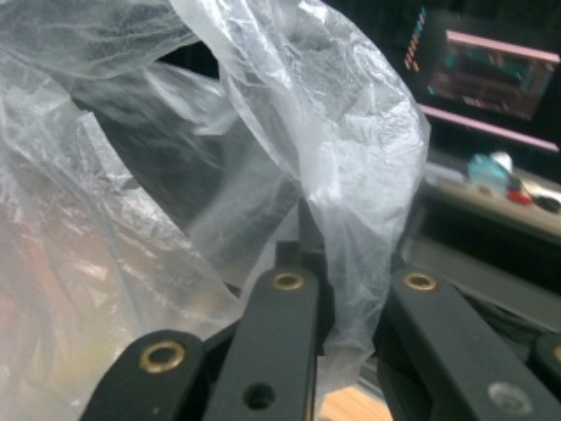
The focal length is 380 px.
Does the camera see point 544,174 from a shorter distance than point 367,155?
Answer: Nope.
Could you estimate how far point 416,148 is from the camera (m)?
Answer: About 0.09 m.
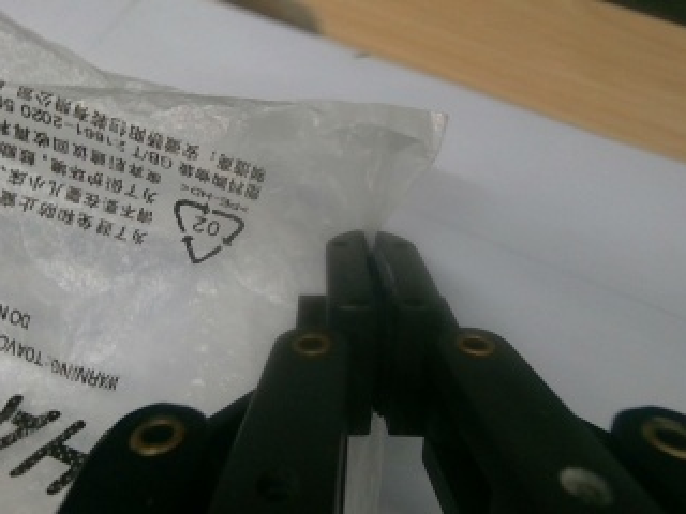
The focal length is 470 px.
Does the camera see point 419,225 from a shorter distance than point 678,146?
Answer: Yep.
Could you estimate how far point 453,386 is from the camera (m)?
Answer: About 0.07 m.
